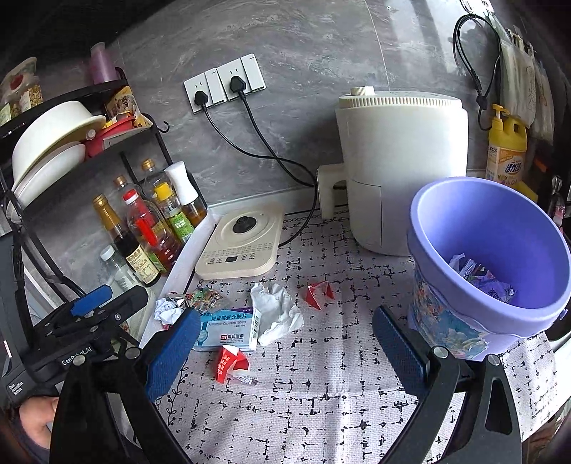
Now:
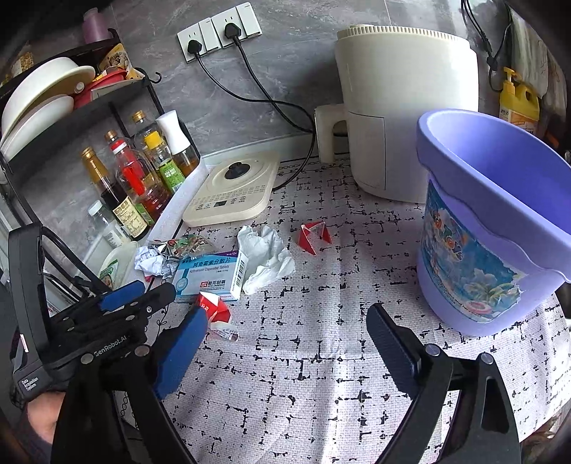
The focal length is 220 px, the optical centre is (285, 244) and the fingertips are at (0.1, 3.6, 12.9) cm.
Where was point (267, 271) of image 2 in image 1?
[280, 326]
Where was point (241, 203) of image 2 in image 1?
[251, 260]
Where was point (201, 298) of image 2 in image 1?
[223, 350]
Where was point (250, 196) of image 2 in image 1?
[259, 253]
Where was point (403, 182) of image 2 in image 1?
[397, 239]
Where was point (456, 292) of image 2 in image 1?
[437, 342]
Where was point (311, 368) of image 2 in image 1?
[320, 404]
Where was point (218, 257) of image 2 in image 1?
[235, 313]
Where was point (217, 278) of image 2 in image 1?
[235, 332]
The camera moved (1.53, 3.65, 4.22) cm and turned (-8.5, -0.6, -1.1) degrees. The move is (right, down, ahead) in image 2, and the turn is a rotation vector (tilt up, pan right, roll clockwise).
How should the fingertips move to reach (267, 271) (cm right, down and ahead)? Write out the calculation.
Same point in image 1: (280, 326)
Lens distortion: too large to triangulate
Depth ≈ 25.5 cm
Right of the camera = (x - centre x) · depth / focal length = (267 - 285) · 25.5 / 220 = -2.1 cm
Down from the camera = (y - centre y) · depth / focal length = (271 - 244) · 25.5 / 220 = 3.1 cm
Offset = (right, down, depth) - fingertips = (-2.1, 3.1, 25.5) - (0.1, 3.6, 12.9) = (-2.2, -0.5, 12.6) cm
If I closed now, would that point be between the fingertips? no
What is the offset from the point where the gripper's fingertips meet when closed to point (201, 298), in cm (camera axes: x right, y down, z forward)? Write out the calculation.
Same point in image 1: (223, 350)
Lens distortion: large, but it has little effect on this depth
Without the rotation = (223, 350) rotated by (8.5, 0.6, 1.1) degrees = (227, 311)
Shift in x = 227 - 201 = 26 px
Pixels from centre = 227 - 285 = -58 px
Depth = (focal length · move right - pixels from centre · move ahead) / shift = (220 · 1.53 - (-58) · 4.22) / 26 = (336.6 - (-244.76)) / 26 = 581.36 / 26 = 22.4 cm
Right of the camera ≈ -9.1 cm
Down from the camera ≈ 5.8 cm
Offset = (right, down, depth) - fingertips = (-9.1, 5.8, 22.4) - (0.1, 3.6, 12.9) = (-9.2, 2.2, 9.5) cm
If I closed now, would that point be between the fingertips? no
